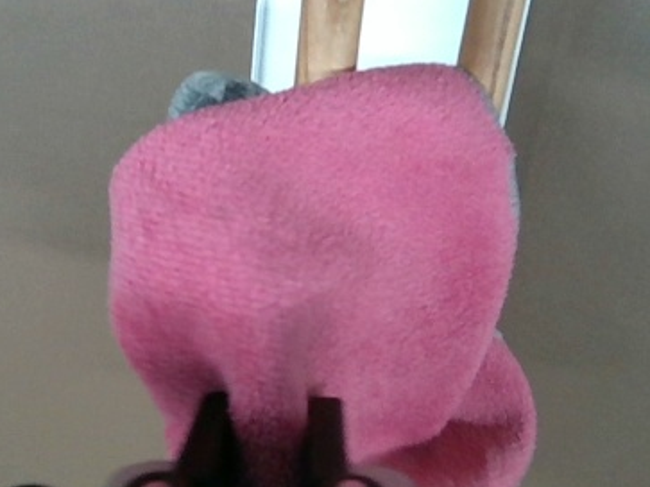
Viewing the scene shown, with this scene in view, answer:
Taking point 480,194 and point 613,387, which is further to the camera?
point 613,387

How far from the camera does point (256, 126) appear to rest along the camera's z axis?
138 millimetres

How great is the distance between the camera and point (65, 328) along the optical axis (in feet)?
1.151

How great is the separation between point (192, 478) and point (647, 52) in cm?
24.4

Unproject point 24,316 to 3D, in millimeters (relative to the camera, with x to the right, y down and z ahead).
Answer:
(-152, 36, 350)

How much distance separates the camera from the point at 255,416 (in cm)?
14.0

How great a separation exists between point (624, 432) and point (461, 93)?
0.854ft

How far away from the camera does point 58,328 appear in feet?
1.152

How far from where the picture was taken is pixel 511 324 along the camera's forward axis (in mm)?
331

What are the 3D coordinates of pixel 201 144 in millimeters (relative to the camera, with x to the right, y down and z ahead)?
(-24, -19, 134)

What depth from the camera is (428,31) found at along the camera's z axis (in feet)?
0.885

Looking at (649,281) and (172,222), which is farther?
(649,281)

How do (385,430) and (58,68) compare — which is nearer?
(385,430)

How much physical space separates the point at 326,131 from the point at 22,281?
25.2 cm

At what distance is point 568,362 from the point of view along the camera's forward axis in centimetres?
33.8

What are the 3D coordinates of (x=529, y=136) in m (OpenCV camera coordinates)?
(0.086, -0.045, 0.293)

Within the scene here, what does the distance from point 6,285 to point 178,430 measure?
22.9 centimetres

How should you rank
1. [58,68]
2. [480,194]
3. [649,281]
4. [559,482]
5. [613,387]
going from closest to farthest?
[480,194] < [58,68] < [649,281] < [613,387] < [559,482]

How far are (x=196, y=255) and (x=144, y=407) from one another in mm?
259

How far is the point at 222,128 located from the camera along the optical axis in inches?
5.36

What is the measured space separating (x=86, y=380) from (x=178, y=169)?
26.4 cm

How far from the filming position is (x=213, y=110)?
139 mm

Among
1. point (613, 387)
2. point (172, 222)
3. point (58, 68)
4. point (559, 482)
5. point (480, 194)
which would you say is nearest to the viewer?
point (172, 222)
